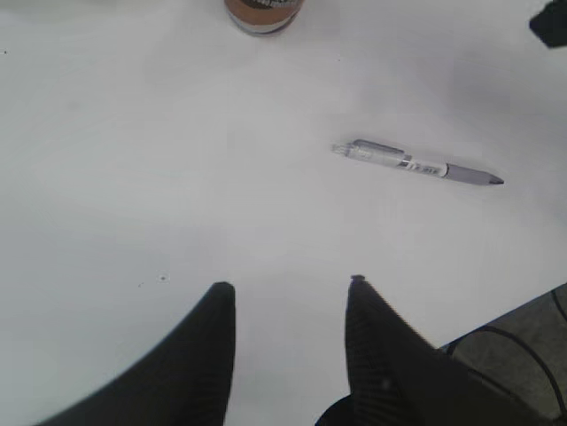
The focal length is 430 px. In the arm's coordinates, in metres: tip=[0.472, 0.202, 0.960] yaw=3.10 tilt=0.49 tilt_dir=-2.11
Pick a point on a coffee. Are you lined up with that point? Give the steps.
Coffee: pixel (259, 17)
Spot straight below the gripper: (220, 260)
Offset right in the picture ≈ 0.021 m
Offset up in the picture ≈ 0.164 m
Picture right, in the arm's axes = (cos(yaw), sin(yaw)) = (cos(3.10), sin(3.10)) = (-0.999, 0.042)
Picture up, in the arm's axes = (-sin(yaw), cos(yaw)) = (-0.042, -0.999)
Move = offset right * picture right + offset up * picture up = 0.021 * (-0.999, 0.042) + 0.164 * (-0.042, -0.999) = (-0.028, -0.163) m
Goal = tip + move = (0.472, 0.202) + (-0.028, -0.163) = (0.444, 0.039) m
Length of the move = sqrt((-0.028)^2 + (-0.163)^2) = 0.165 m
Lined up (within 0.02 m)? 0.165 >= 0.02, so no
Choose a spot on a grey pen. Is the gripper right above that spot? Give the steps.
Grey pen: pixel (361, 150)
Spot straight below the gripper: (220, 260)
Offset right in the picture ≈ 0.104 m
Offset up in the picture ≈ 0.081 m
Picture right, in the arm's axes = (cos(yaw), sin(yaw)) = (cos(3.10), sin(3.10)) = (-0.999, 0.042)
Picture up, in the arm's axes = (-sin(yaw), cos(yaw)) = (-0.042, -0.999)
Move = offset right * picture right + offset up * picture up = 0.104 * (-0.999, 0.042) + 0.081 * (-0.042, -0.999) = (-0.107, -0.077) m
Goal = tip + move = (0.472, 0.202) + (-0.107, -0.077) = (0.365, 0.125) m
Length of the move = sqrt((-0.107)^2 + (-0.077)^2) = 0.132 m
Lined up (within 0.02 m)? 0.132 >= 0.02, so no
